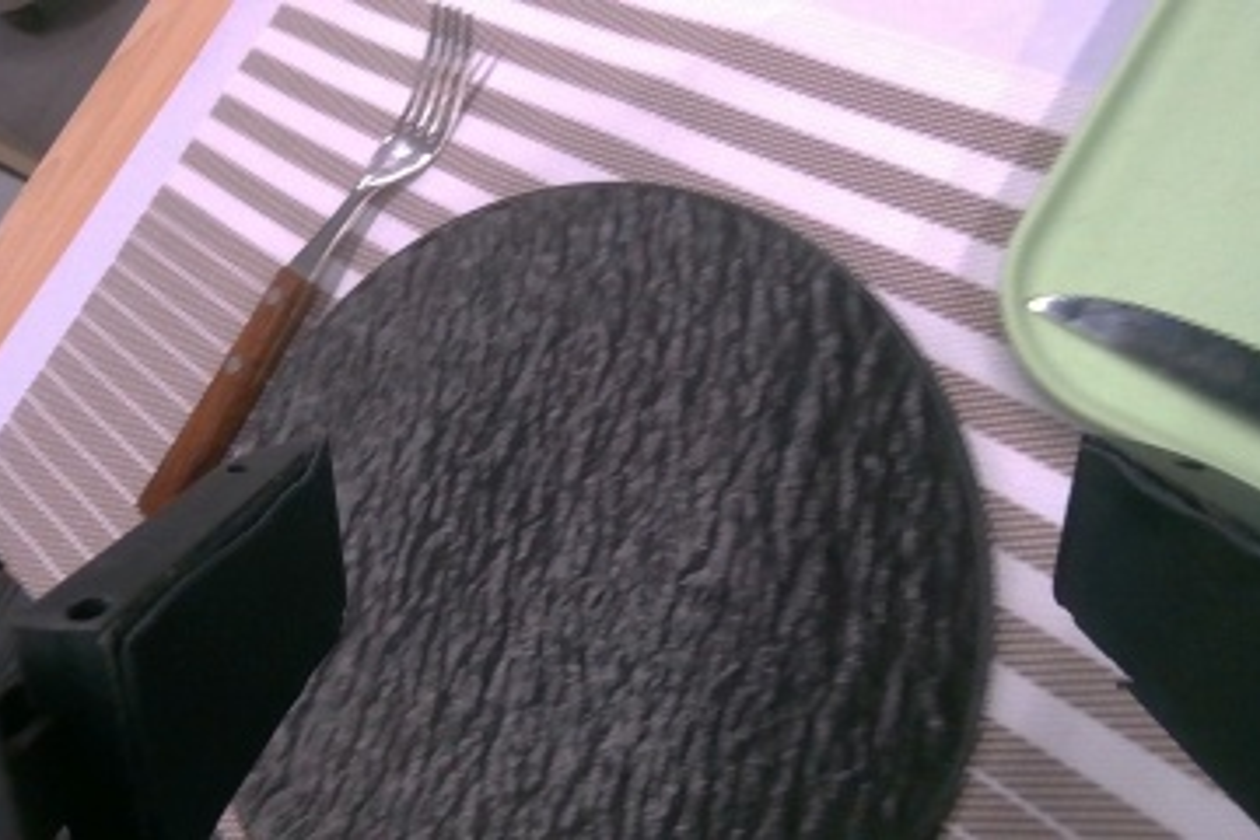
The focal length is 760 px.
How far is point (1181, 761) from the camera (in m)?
0.155
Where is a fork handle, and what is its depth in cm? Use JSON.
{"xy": [236, 390], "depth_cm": 25.3}
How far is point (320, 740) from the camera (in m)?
0.196
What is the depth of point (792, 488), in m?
0.182
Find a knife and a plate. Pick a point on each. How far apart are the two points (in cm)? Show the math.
Knife: pixel (1223, 369), depth ~ 16.6 cm
Plate: pixel (663, 652), depth ~ 18.6 cm
Difference in the image plane ~ 14.0 cm
Depth difference = 18.6 - 16.6 = 2.0 cm
Straight-line distance = sqrt(difference in the image plane**2 + depth difference**2) = sqrt(14.0**2 + 2.0**2) = 14.1 cm
